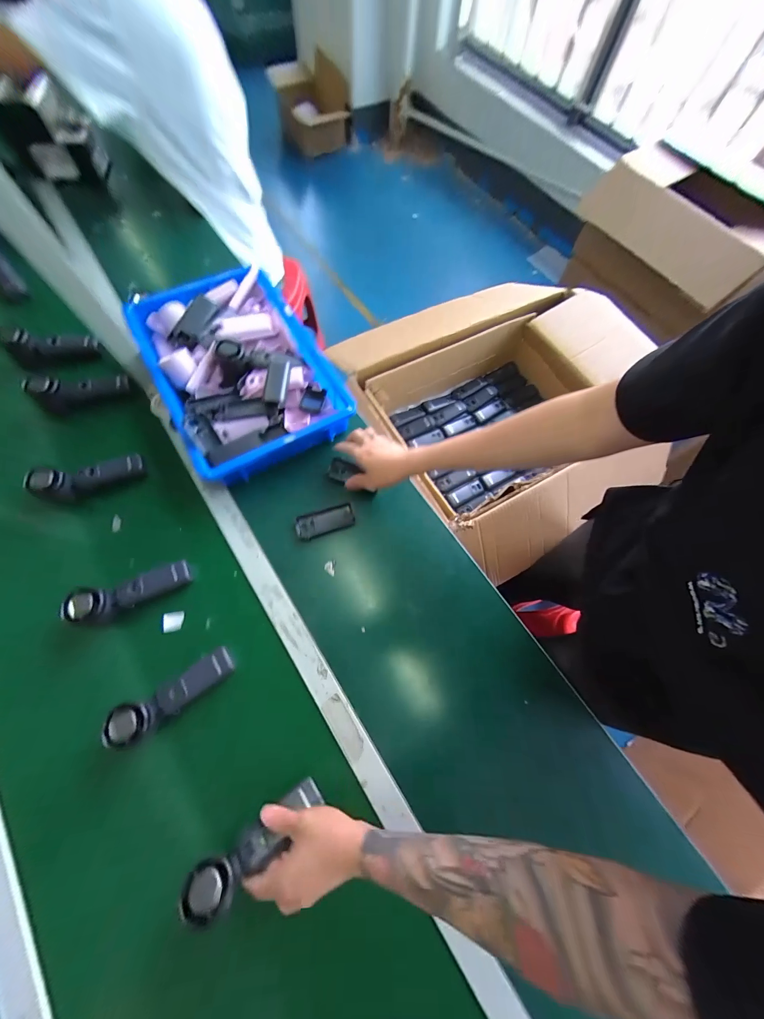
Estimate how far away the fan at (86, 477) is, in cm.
57.0
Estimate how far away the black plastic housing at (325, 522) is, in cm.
59.2
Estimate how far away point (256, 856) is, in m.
0.380
